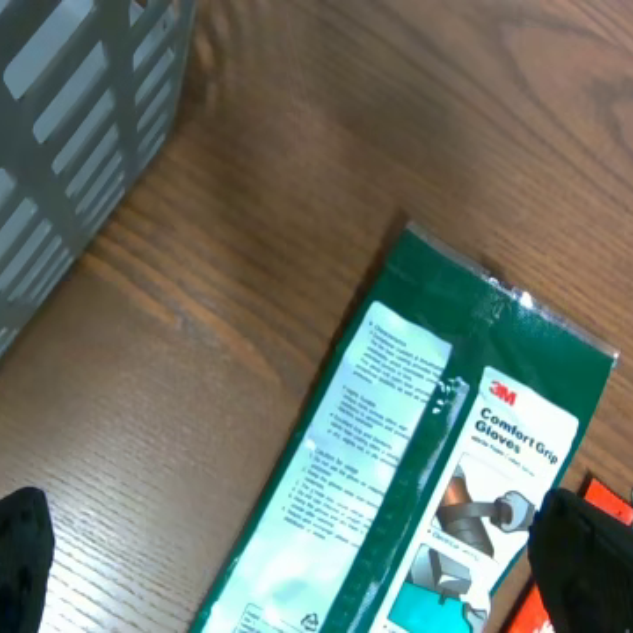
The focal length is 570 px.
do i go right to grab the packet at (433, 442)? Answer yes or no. yes
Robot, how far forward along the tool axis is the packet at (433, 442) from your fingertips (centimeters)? around 15.7 cm
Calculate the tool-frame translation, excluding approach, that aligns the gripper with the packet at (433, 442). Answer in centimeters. right: 7.1 cm / down: 10.9 cm
